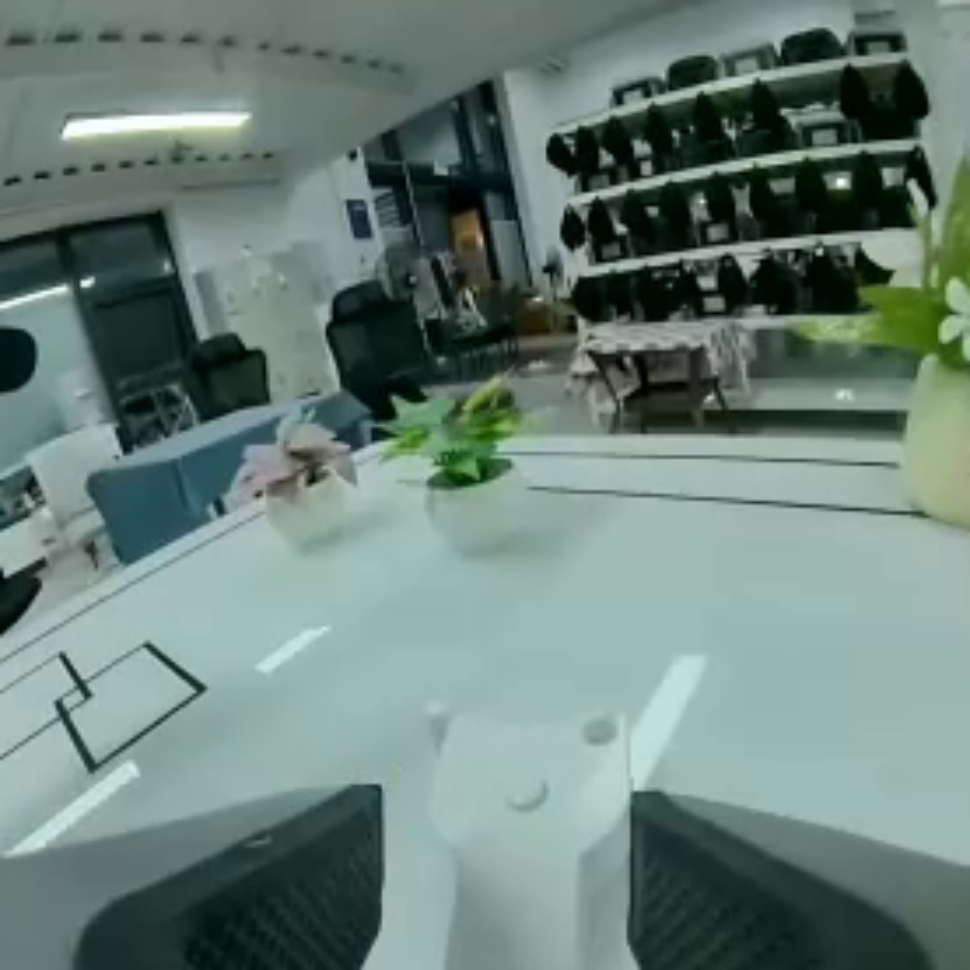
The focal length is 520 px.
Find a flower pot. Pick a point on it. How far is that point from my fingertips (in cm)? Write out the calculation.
Where the fingertips would meet: pixel (479, 779), depth ≈ 10.7 cm
Flower pot: pixel (474, 516), depth ≈ 28.8 cm
Forward = object depth - fingertip depth = 28.8 - 10.7 = 18.1 cm
Right of the fingertips ≈ -1.4 cm
Down from the fingertips ≈ -6.1 cm
Distance = √(forward² + right² + down²) = √(18.1² + (-1.4)² + (-6.1)²) = 19.2 cm
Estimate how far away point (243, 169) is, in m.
3.966
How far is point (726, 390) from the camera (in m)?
2.706
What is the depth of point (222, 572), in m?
0.366
